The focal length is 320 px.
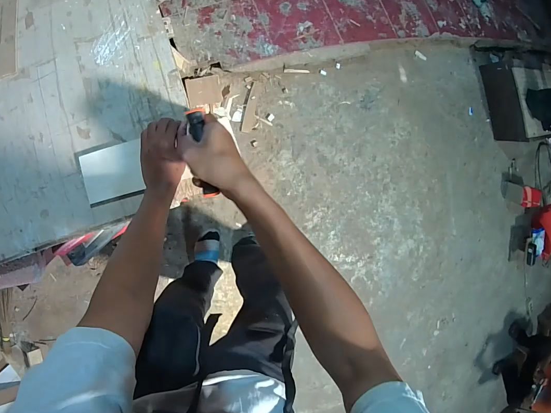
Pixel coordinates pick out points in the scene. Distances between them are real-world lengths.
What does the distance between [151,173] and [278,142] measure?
87.5 centimetres

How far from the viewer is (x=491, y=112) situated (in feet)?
5.143

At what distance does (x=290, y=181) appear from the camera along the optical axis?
4.531 ft

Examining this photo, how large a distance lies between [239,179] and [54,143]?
0.433m

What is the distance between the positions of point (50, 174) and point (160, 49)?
33.9 cm

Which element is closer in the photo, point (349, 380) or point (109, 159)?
point (349, 380)

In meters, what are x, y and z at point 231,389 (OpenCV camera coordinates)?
(-0.059, 0.288, 0.445)

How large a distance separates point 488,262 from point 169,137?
2063 millimetres

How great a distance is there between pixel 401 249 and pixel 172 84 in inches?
53.85

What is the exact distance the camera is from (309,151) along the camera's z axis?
4.499 ft

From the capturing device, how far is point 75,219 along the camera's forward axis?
0.554m

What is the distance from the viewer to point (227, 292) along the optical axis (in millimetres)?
1365

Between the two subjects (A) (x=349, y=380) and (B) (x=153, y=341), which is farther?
(B) (x=153, y=341)

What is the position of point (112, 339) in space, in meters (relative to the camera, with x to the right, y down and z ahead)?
(-0.141, 0.118, 0.237)

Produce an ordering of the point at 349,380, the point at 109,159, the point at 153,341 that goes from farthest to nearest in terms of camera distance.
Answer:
the point at 109,159, the point at 153,341, the point at 349,380

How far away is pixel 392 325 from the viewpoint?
1616 mm

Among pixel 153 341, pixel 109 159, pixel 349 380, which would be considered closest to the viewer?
pixel 349 380

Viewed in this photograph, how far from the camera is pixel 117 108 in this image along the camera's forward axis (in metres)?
0.549

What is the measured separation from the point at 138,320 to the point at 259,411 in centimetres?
27.4

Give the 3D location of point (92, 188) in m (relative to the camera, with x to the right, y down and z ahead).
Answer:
(-0.344, -0.041, 0.538)

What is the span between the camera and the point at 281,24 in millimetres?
1165

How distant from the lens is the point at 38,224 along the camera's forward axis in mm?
528
